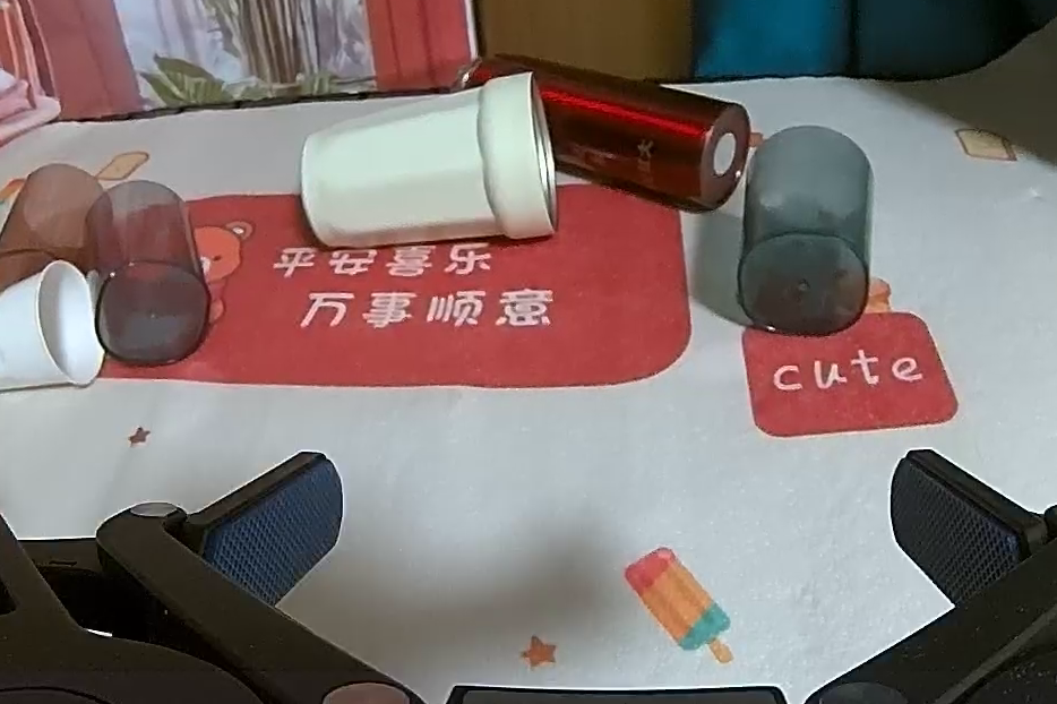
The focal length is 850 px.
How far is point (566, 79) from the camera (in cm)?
52.0
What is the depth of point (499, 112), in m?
0.43
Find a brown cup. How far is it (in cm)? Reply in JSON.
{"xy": [41, 238], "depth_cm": 39.8}
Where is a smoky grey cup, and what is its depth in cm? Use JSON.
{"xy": [148, 274], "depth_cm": 37.1}
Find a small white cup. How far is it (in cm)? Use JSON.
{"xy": [33, 334], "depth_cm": 34.5}
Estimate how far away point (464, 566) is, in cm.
30.2
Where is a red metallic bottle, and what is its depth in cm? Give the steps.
Position in the image: (646, 138)
Opposite edges: (587, 179), (617, 75)
Size in pixels = √((617 - 587)² + (179 - 75)²) = 108 px
Physical size ≈ 6.6 cm
Depth = focal length × physical size / size in pixels = 850 × 6.6 / 108 = 51.9 cm
